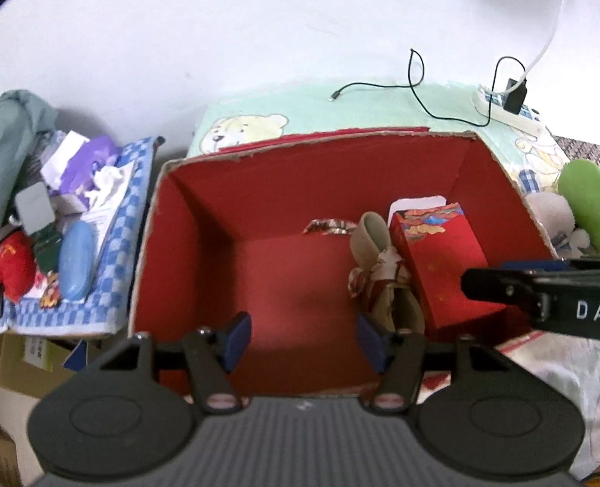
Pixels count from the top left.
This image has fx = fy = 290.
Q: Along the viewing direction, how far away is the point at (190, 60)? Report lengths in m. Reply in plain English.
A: In this image, the depth of the point at (190, 60) is roughly 0.473 metres.
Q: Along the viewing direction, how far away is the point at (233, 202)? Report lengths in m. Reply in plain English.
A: In this image, the depth of the point at (233, 202) is roughly 0.268 metres.
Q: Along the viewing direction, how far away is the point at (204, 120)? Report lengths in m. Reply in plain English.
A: In this image, the depth of the point at (204, 120) is roughly 0.511 metres.
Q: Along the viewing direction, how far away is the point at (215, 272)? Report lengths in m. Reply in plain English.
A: In this image, the depth of the point at (215, 272) is roughly 0.300 metres.
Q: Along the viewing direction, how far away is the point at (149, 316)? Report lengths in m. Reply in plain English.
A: In this image, the depth of the point at (149, 316) is roughly 0.164 metres.
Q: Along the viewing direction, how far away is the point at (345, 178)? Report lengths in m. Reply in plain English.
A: In this image, the depth of the point at (345, 178) is roughly 0.259 metres.
